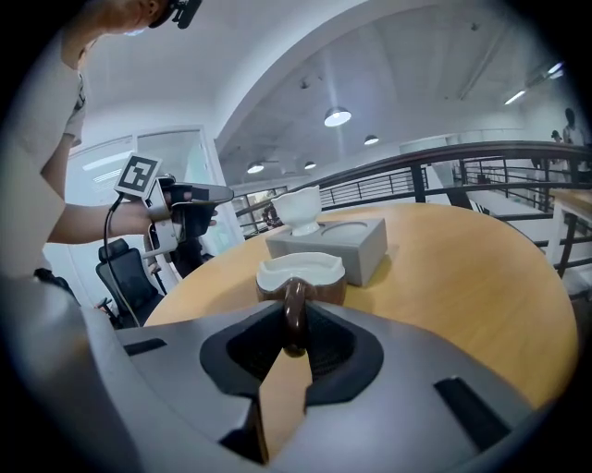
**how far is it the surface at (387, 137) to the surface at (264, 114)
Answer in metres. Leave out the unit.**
4.25

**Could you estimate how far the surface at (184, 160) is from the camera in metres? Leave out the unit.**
1.47

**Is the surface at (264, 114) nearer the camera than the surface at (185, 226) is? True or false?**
false

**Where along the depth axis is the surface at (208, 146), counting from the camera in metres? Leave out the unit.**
1.57

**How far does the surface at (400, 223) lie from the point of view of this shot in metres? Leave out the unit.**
0.36

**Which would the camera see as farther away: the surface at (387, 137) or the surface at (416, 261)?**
surface at (387, 137)

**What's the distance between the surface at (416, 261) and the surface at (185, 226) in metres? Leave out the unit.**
0.40

